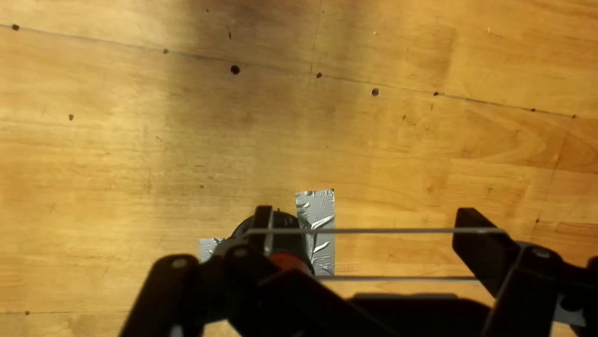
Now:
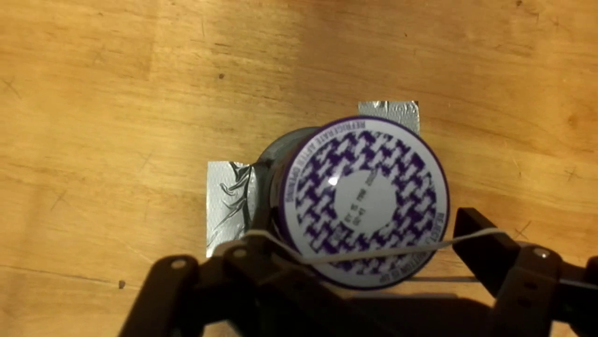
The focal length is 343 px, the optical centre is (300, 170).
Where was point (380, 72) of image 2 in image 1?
[309, 172]
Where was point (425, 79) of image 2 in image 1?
[339, 173]
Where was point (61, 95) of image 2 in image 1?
[92, 211]
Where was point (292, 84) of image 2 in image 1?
[250, 186]
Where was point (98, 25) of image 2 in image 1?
[108, 161]
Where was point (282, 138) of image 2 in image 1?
[246, 221]
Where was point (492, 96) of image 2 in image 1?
[381, 180]
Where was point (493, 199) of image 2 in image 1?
[377, 240]
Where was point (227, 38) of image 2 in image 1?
[203, 161]
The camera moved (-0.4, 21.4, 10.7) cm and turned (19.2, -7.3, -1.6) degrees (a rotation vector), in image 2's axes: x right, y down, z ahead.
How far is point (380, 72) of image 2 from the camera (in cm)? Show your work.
In image 1: (309, 172)
Lens distortion: small
With the camera's turn undone = (309, 172) rotated by (-19.2, 7.3, 1.6) degrees = (354, 294)
Parallax in y = 294 − 72 = 222 px
Pixels from centre = 294 − 170 = 124 px
Depth = (focal length × move down − pixels from centre × move ahead) ÷ parallax = (343 × 21.4 − 124 × 10.7) ÷ 222 = (7340.2 − 1326.8) ÷ 222 = 6013.4 ÷ 222 = 27.1 cm
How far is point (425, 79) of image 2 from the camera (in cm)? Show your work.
In image 1: (339, 173)
Lens distortion: small
With the camera's turn undone = (339, 173) rotated by (-19.2, 7.3, 1.6) degrees = (387, 296)
Parallax in y = 296 − 79 = 217 px
Pixels from centre = 296 − 170 = 126 px
Depth = (focal length × move down − pixels from centre × move ahead) ÷ parallax = (343 × 21.4 − 126 × 10.7) ÷ 217 = (7340.2 − 1348.2) ÷ 217 = 5992 ÷ 217 = 27.6 cm
